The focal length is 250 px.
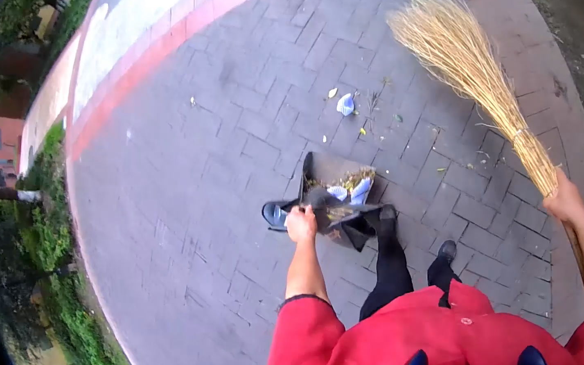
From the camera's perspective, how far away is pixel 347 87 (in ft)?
4.027

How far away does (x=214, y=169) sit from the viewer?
1.646 metres

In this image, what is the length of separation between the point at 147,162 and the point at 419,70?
7.196 feet

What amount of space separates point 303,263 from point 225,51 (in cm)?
157.9

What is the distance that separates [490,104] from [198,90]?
1734mm

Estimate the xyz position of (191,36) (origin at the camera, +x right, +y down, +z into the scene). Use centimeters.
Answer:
(-88.7, -114.5, 170.3)

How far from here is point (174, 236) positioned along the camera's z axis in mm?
1859

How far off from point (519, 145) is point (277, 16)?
1.536 metres

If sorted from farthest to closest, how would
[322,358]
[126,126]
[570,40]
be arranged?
[126,126] > [570,40] > [322,358]

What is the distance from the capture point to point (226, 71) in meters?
1.552

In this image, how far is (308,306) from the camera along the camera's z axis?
1.155 ft

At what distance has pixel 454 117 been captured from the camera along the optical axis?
1.034 metres

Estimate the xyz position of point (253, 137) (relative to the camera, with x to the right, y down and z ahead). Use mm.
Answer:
(-231, -261, 1461)

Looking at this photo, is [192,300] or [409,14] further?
[192,300]

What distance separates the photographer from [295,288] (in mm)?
438

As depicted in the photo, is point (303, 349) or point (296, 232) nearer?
point (303, 349)

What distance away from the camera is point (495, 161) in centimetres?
95.2

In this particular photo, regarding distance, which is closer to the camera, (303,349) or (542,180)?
(303,349)

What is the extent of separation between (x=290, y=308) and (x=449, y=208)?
1.042 m

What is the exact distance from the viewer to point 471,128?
0.994m

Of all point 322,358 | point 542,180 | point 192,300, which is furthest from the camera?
point 192,300

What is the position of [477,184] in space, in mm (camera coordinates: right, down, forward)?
(913, 24, 1007)

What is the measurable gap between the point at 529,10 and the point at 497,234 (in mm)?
1419
